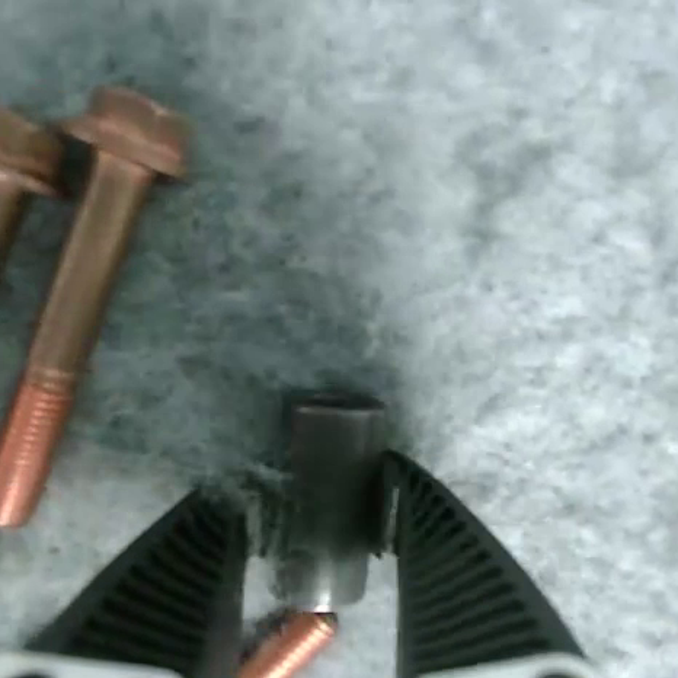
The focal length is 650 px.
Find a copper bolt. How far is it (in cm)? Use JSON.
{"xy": [138, 137], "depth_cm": 9.5}
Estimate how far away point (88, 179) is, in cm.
9.8
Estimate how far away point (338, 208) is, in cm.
11.1
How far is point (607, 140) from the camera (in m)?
0.113
